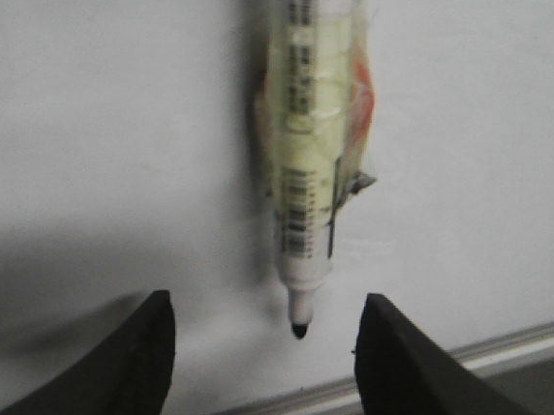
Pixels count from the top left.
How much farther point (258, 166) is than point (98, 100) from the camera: 2.0 centimeters.
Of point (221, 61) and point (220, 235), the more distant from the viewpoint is point (220, 235).
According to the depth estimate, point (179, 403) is 17.9 centimeters from the camera.
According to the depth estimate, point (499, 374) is 20.9 centimeters from the camera.
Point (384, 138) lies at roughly 13.0 centimeters from the camera.
